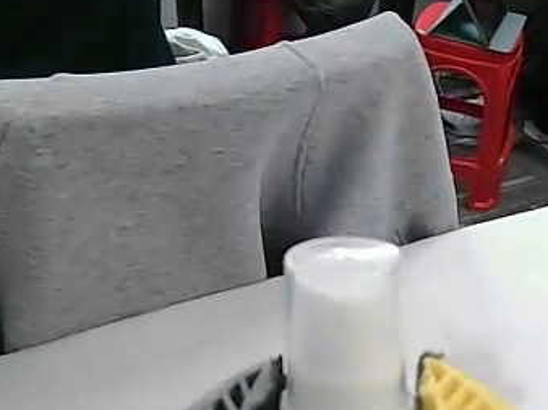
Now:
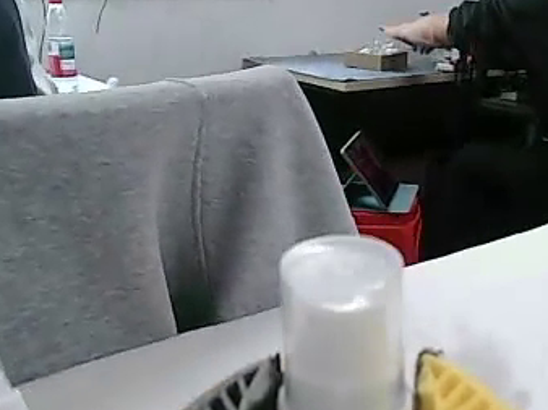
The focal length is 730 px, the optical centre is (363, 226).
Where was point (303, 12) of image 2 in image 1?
out of view
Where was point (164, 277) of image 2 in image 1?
[261, 238]
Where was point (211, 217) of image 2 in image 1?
[311, 184]
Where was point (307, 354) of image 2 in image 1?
moved
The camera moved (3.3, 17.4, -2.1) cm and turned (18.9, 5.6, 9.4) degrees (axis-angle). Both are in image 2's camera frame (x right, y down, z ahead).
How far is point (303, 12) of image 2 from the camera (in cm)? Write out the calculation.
Same point in image 1: out of view, so can't triangulate
Estimated depth ≈ 299.6 cm
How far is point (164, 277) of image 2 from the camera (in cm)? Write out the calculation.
Same point in image 1: (261, 238)
Lens distortion: small
With the camera's turn undone = (261, 238) rotated by (-18.9, -5.6, -9.4) degrees = (202, 516)
Disparity in y = 516 − 277 = 239 px
Pixels from centre = 516 − 226 = 290 px
Depth = (focal length × move down − pixels from centre × move ahead) ÷ disparity = (730 × 17.4 − 290 × (-2.1)) ÷ 239 = (12702 − (-609)) ÷ 239 = 13311 ÷ 239 = 55.7 cm
